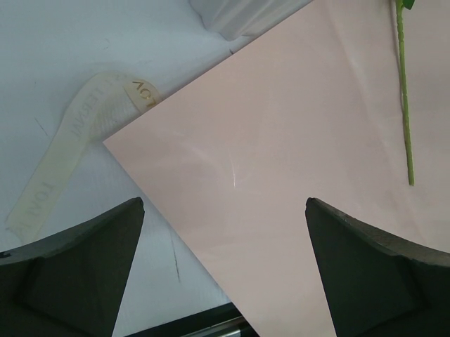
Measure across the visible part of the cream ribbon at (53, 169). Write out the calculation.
True size ≈ 16.5 cm
Edges: (6, 222), (135, 78)
Apparent size = √((135 - 6)² + (222 - 78)²) = 193 px
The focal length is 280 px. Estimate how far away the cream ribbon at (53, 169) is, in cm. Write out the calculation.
Distance = focal length × true size / apparent size = 280 × 16.5 / 193 = 23.9 cm
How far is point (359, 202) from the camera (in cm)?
35.0
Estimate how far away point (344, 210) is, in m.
0.344
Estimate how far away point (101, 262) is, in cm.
10.1
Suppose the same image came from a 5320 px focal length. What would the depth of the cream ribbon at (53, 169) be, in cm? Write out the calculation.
Distance = focal length × true size / apparent size = 5320 × 16.5 / 193 = 454.8 cm
